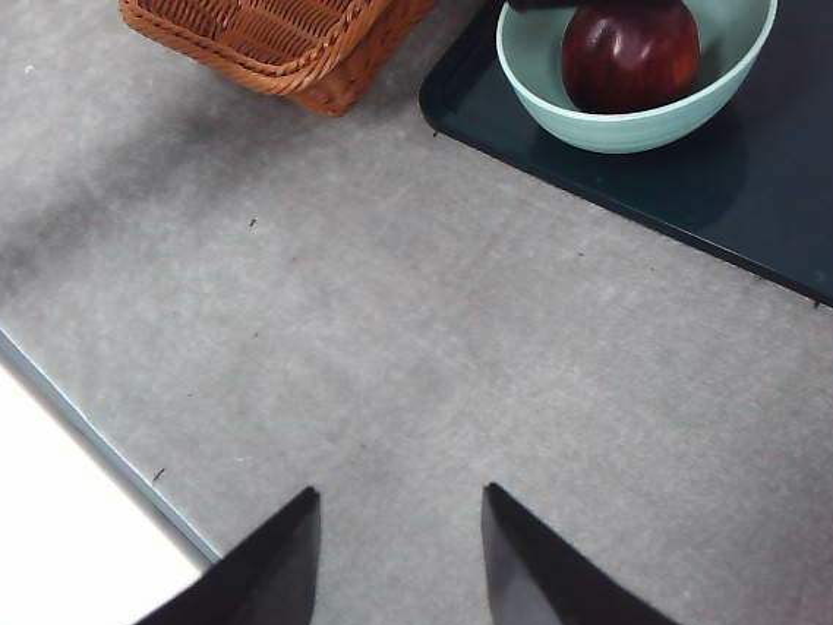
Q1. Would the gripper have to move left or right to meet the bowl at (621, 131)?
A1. right

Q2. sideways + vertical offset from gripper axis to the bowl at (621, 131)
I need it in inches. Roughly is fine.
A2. It's 4 in right and 2 in up.

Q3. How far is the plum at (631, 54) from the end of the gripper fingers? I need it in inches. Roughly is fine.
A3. It's 10 in.

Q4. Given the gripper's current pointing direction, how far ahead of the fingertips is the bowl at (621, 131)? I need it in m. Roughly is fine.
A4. Estimated 0.19 m.

